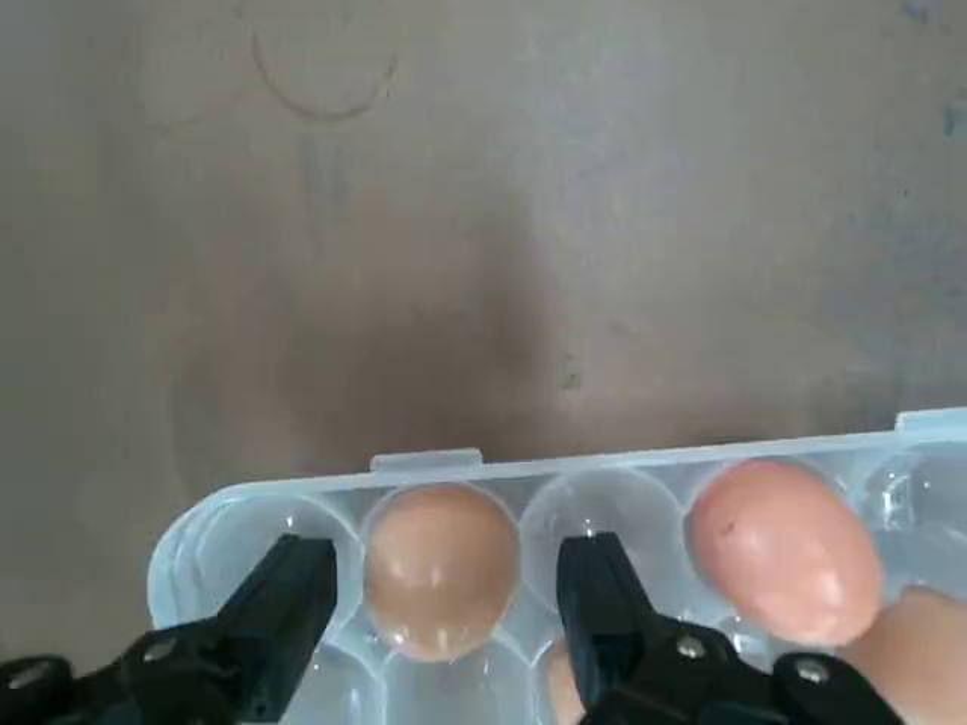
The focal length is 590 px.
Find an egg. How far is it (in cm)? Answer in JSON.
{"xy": [793, 559], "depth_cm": 14.8}
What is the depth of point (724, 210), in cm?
17.9
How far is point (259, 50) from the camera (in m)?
0.17
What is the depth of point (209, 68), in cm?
17.3
